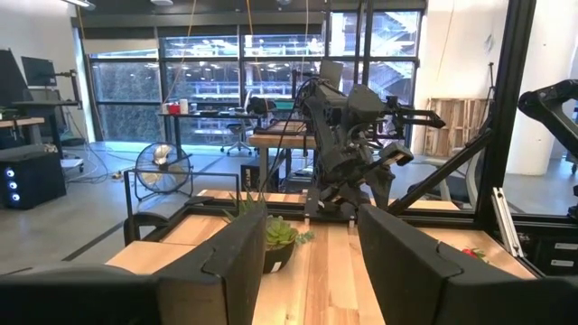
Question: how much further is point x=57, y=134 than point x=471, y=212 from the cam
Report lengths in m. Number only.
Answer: 2.78

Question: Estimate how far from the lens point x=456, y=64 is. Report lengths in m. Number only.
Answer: 3.55

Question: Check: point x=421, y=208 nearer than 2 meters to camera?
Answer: yes

